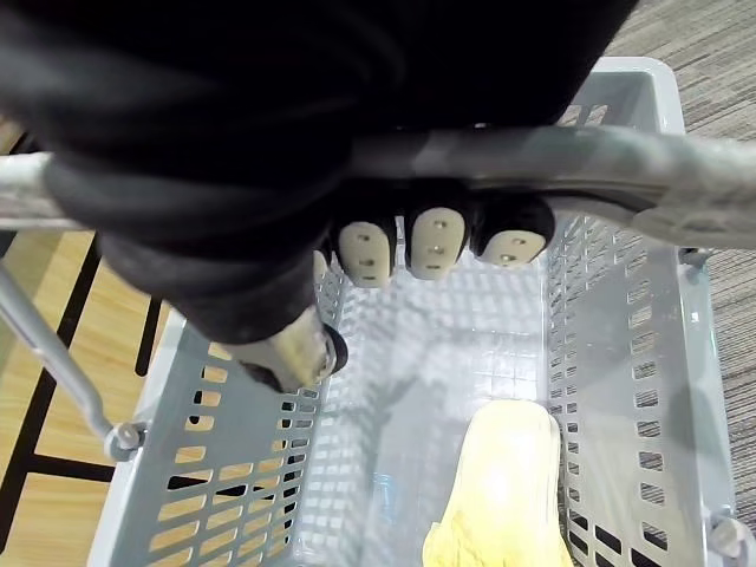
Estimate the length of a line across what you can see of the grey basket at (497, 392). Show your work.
Physical size ≈ 24.6 cm
Edge pixels: (143, 392), (721, 392)
Apparent size = 721 − 143 = 578 px
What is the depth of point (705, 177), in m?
0.06
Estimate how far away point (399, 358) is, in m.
0.34
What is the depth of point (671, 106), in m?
0.17
